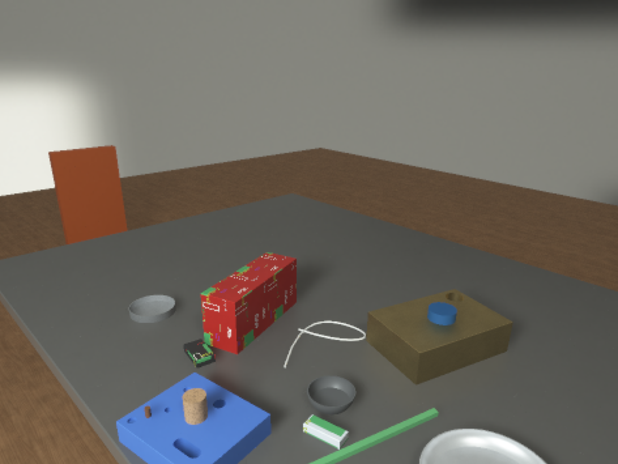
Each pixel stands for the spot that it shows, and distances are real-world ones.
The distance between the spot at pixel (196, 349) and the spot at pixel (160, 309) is 175mm.
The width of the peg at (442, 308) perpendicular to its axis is 44mm.
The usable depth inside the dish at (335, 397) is 15mm.
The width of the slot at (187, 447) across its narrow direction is 15mm.
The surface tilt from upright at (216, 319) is 0 deg.
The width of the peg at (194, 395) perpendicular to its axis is 27mm.
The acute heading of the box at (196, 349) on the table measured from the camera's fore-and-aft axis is 35 deg.
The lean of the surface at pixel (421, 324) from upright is 89 deg.
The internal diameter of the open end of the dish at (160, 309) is 77mm.
